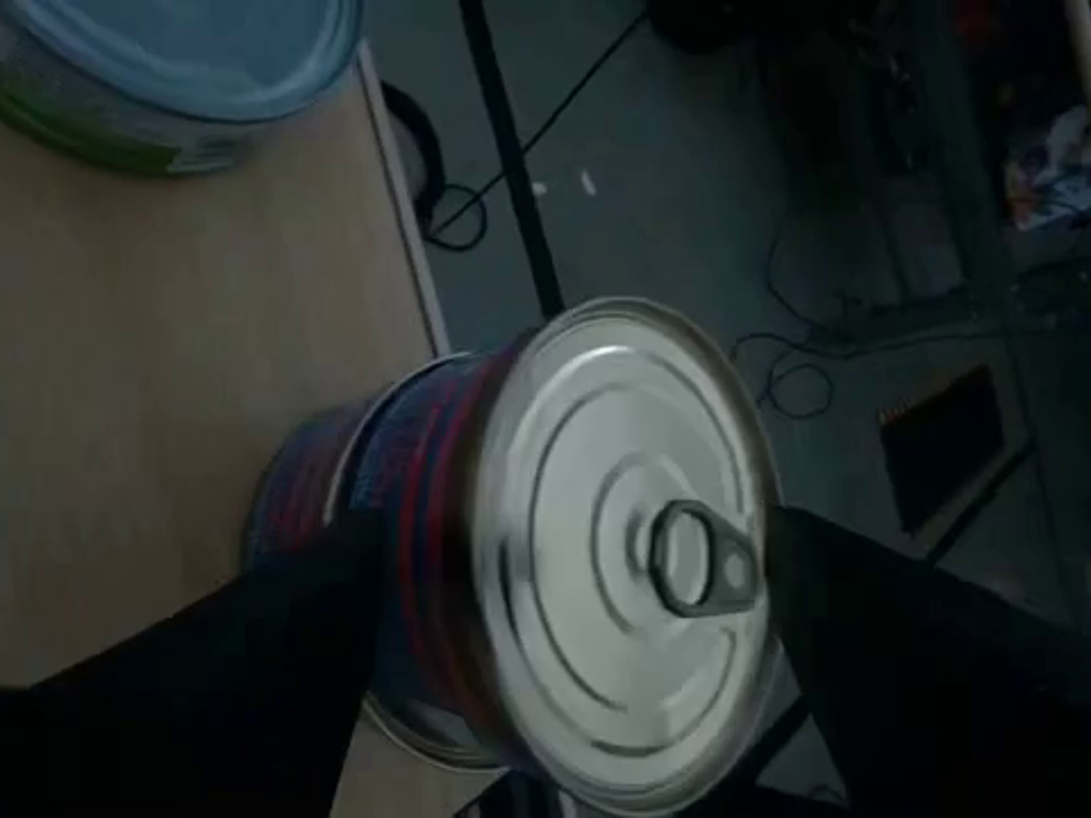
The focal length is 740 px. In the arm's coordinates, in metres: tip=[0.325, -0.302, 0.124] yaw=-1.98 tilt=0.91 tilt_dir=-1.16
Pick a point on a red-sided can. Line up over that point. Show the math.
Red-sided can: pixel (567, 566)
Where the gripper would land: (574, 539)
Gap right in the image ≈ -0.002 m
Gap up in the image ≈ -0.004 m
Image right, in the arm's axes = (cos(yaw), sin(yaw)) = (cos(-1.98), sin(-1.98)) = (-0.398, -0.917)
Image up, in the arm's axes = (-sin(yaw), cos(yaw)) = (0.917, -0.398)
Move = gap right × image right + gap up × image up = -0.002 × (-0.398, -0.917) + (-0.004) × (0.917, -0.398) = (-0.003, 0.003) m
Target = tip + move = (0.325, -0.302) + (-0.003, 0.003) = (0.322, -0.299) m
Distance to move = √((-0.003)² + 0.003²) = 0.004 m
Lined up before the move (within 0.02 m)? 0.004 < 0.02, so yes
